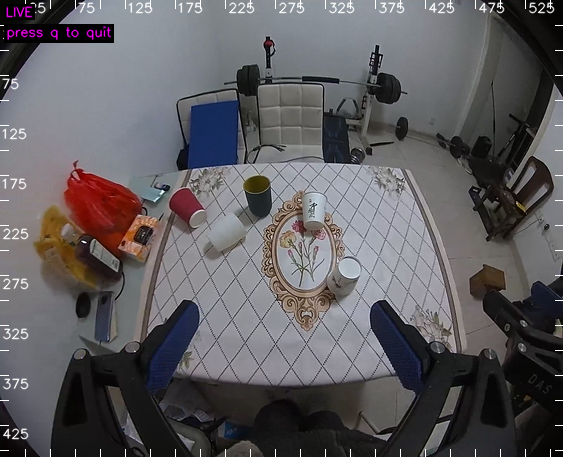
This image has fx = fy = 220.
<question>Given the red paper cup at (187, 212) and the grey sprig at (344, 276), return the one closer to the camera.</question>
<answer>The grey sprig.</answer>
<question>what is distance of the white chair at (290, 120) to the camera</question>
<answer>Around 1.387 m.</answer>
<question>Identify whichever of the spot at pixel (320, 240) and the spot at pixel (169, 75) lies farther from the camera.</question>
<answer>The spot at pixel (169, 75).</answer>
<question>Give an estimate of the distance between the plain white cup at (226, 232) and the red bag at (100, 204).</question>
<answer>Around 0.399 m.</answer>
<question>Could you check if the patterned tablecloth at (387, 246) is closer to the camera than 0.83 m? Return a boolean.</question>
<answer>True</answer>
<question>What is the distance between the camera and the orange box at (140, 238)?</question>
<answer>Around 0.496 m.</answer>
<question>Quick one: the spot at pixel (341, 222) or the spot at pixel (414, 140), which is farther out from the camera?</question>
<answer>The spot at pixel (414, 140).</answer>
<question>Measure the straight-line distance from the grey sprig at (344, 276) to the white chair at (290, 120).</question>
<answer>Around 1.348 m.</answer>
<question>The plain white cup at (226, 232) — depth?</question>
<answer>Around 0.502 m.</answer>
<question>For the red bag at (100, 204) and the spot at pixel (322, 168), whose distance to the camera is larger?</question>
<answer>The spot at pixel (322, 168).</answer>
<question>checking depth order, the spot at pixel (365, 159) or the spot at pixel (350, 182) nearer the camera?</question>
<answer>The spot at pixel (350, 182).</answer>
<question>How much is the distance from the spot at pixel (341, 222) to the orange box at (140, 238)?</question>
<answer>Around 0.558 m.</answer>
